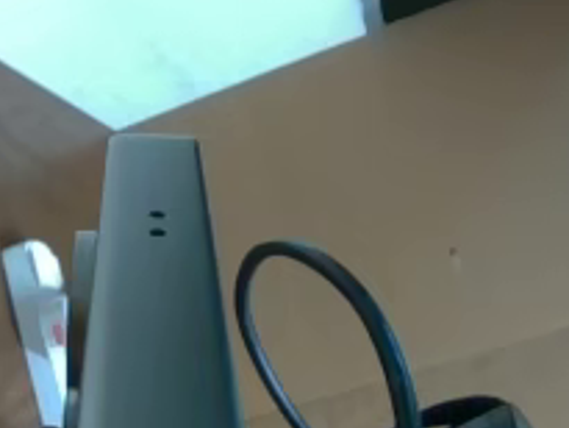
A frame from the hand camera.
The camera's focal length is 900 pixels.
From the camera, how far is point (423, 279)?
1.106 metres.
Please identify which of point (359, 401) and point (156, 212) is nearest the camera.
Point (156, 212).
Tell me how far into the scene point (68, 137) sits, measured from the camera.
1.031 metres.
